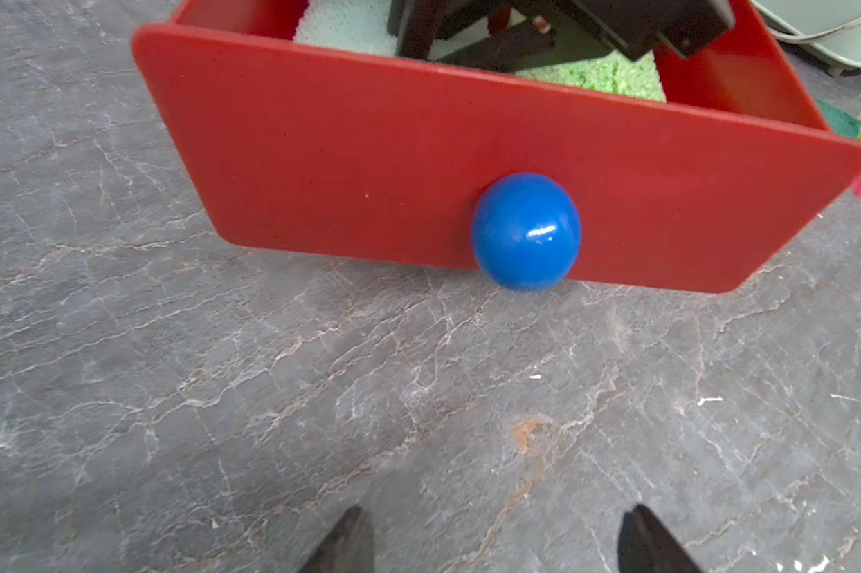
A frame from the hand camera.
The end effector reaches the knob with its fingertips after moving 0 inches to the right, 2 inches up and 2 inches forward.
Seen from the wrist camera, the open drawer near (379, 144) is offset from the fingertips by 1 inch to the left.
Looking down the gripper's axis, the fingertips are behind the open drawer by 2 inches.
